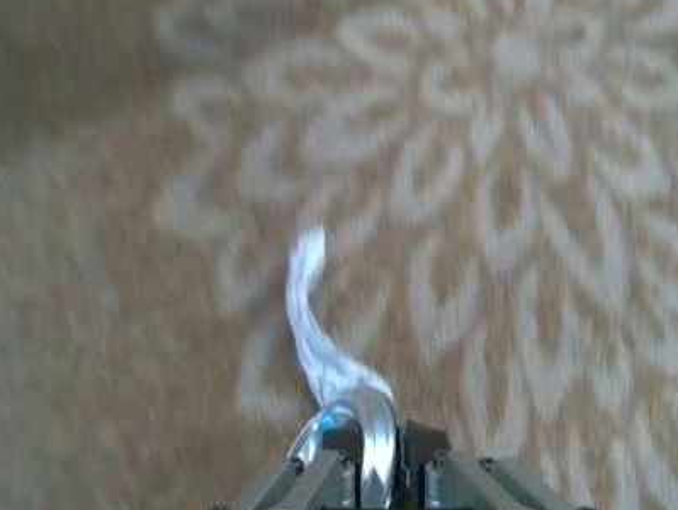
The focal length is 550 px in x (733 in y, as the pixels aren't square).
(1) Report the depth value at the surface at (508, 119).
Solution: I'd estimate 11.8 inches.
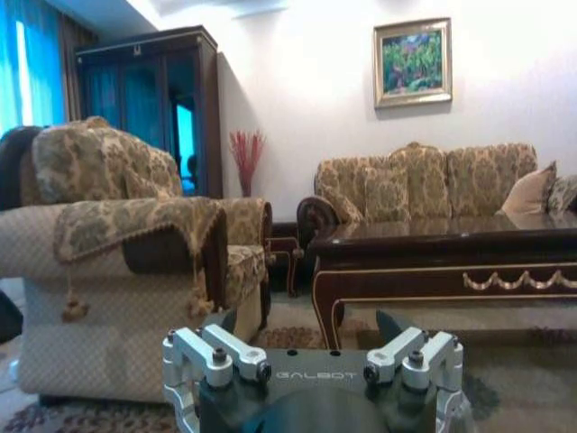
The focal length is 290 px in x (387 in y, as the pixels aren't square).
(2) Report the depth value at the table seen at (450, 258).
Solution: I'd estimate 46.2 inches.
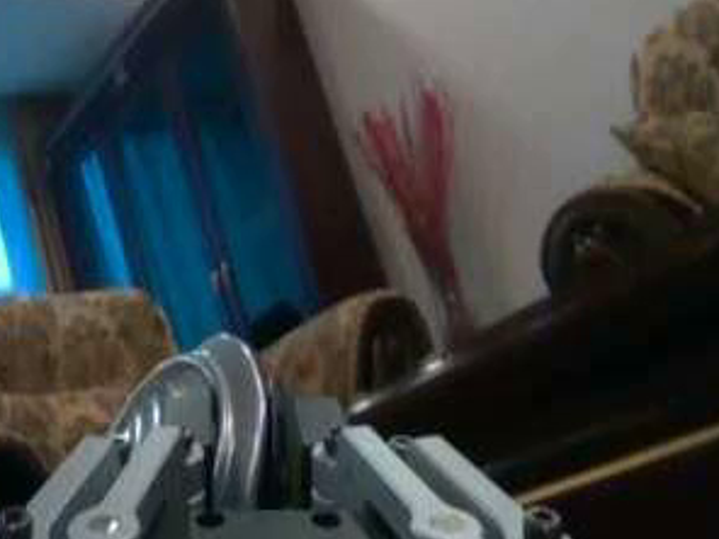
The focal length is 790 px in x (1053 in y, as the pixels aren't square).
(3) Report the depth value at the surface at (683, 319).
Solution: I'd estimate 24.3 inches.
